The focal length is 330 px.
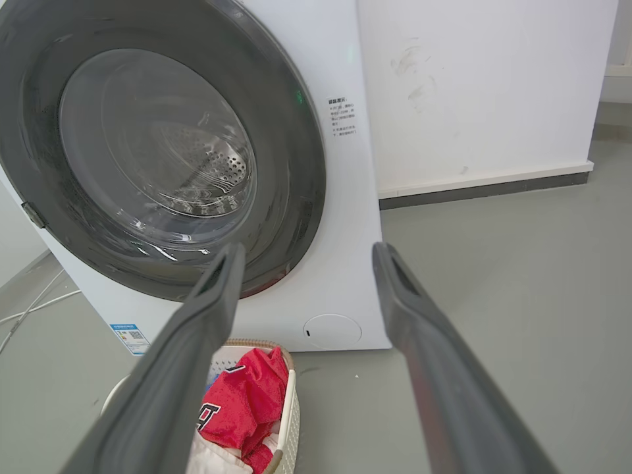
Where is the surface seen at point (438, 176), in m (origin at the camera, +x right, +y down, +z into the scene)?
(0.393, -0.199, 1.068)

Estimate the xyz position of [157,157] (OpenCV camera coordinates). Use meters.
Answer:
(-0.251, -0.126, 0.498)

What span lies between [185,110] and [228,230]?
19.0 centimetres

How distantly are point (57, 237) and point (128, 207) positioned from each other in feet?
0.398

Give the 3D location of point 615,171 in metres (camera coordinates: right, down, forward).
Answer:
(0.962, -0.211, 1.051)

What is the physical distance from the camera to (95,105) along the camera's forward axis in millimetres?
441

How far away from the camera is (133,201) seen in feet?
1.826

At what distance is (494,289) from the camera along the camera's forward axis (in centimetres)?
77.3

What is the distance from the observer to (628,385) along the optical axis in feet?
1.782

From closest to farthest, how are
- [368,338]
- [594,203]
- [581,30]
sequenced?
[368,338]
[581,30]
[594,203]

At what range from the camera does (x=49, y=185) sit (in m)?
0.483

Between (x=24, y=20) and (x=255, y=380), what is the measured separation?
1.863ft

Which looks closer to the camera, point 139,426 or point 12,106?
point 139,426

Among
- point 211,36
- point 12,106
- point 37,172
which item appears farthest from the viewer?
point 37,172

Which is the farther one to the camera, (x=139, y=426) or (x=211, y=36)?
(x=211, y=36)

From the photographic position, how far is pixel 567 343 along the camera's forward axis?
2.057 feet

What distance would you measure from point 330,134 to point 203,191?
24.0 cm

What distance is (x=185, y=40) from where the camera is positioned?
34.2 centimetres

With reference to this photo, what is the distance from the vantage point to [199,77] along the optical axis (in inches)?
15.50

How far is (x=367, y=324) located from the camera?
626 mm

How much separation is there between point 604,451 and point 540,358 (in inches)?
6.56

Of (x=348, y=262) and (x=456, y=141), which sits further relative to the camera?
(x=456, y=141)

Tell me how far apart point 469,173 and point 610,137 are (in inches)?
25.80
